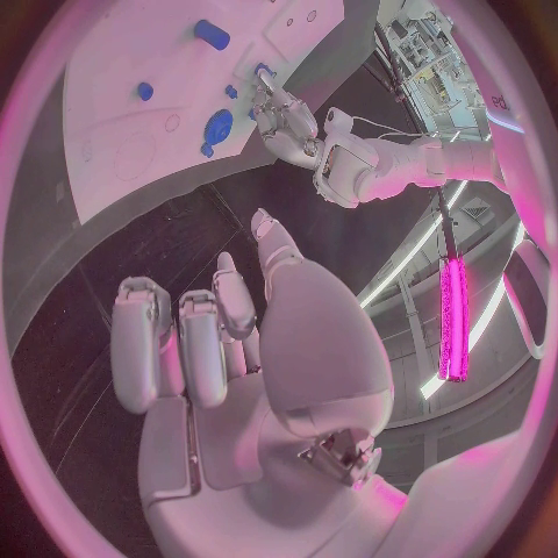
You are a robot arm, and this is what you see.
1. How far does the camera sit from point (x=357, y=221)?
102.3 cm
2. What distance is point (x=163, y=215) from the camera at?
66.7 cm
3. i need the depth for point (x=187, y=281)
75.9 cm
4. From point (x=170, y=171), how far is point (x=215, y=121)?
10.8 cm
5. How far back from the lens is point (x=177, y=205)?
72.8 cm
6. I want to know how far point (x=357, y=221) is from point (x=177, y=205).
117.8 cm
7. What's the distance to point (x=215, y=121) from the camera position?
20.6 cm
